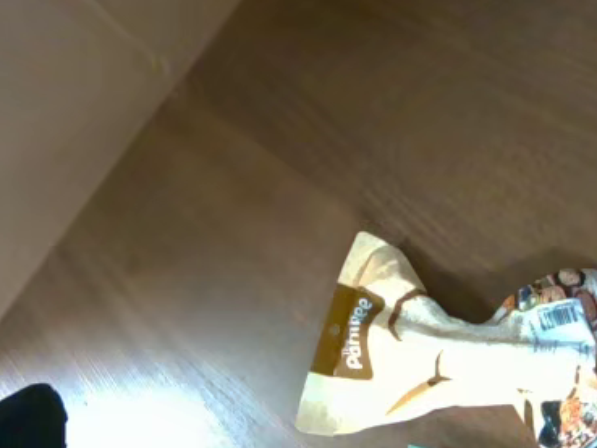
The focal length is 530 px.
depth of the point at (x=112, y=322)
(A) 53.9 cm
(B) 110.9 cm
(A)
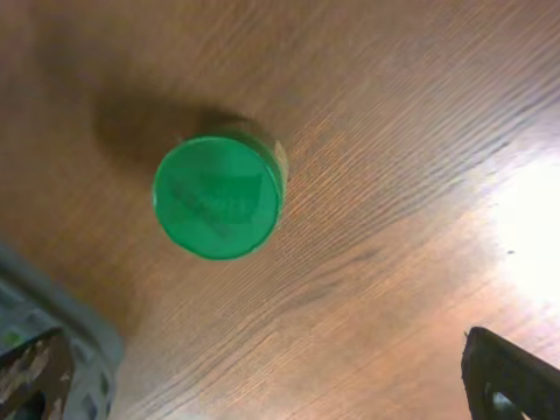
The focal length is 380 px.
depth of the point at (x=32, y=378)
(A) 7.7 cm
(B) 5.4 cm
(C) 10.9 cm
(A)
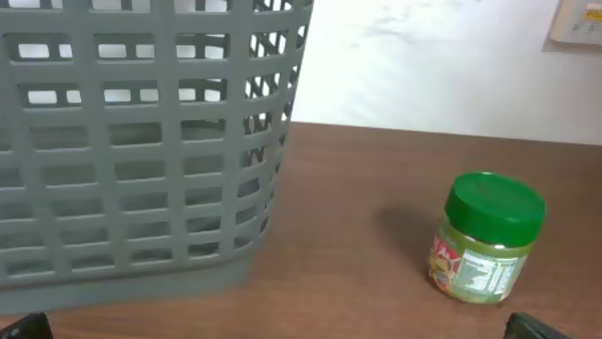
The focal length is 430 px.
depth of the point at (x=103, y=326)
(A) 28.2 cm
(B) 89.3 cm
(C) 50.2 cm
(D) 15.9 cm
(A)
